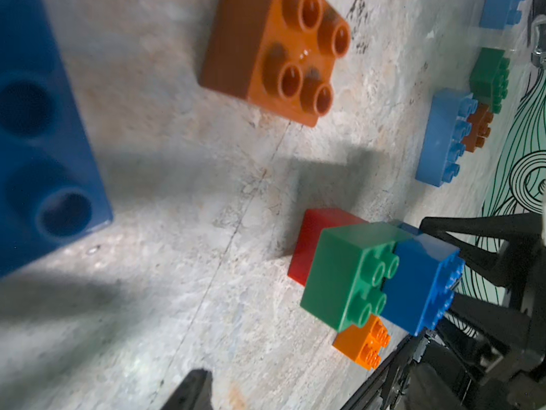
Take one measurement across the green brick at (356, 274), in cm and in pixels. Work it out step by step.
Actual span: about 2.8 cm
Opposite edges: (314, 257), (380, 284)
Span in the image = sqrt((380 - 314)^2 + (284 - 257)^2) = 71 px
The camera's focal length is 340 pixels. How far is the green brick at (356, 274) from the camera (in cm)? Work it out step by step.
Depth = focal length * actual span / span in the image = 340 * 2.8 / 71 = 13.4 cm
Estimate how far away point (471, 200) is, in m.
0.549
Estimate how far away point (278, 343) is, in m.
0.177
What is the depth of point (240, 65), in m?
0.085
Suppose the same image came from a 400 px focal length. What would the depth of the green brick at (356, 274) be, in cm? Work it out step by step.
Depth = focal length * actual span / span in the image = 400 * 2.8 / 71 = 15.8 cm
